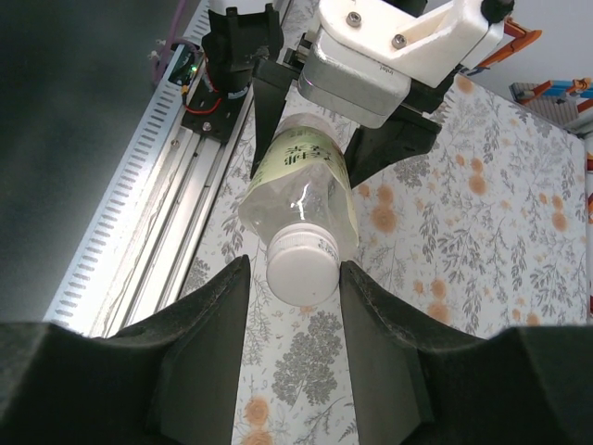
Depth check: which is nearer the camera, the spot at pixel x=543, y=168 or the white cap at pixel x=301, y=264? Answer: The white cap at pixel x=301, y=264 is closest.
By how much does the camera's distance to the spot at pixel x=541, y=195 exceed its distance to the spot at pixel x=415, y=333? Answer: 64.4 centimeters more distance.
Guess how far the pale yellow-green bottle at pixel x=298, y=181 is from the lens. Answer: Depth: 17.6 centimeters.
need distance the pale yellow-green bottle at pixel x=298, y=181 to the white cap at pixel x=301, y=264 Answer: Looks like 4.6 centimeters.
Camera-to-spot at pixel x=288, y=340 range? Answer: That's 48.7 centimeters.
Please tell me the depth of the spot at pixel x=432, y=268 as seen from the camera. Answer: Maybe 59.0 centimeters.
What distance is the spot at pixel x=146, y=298 from the camera at? Answer: That's 44.6 centimeters.
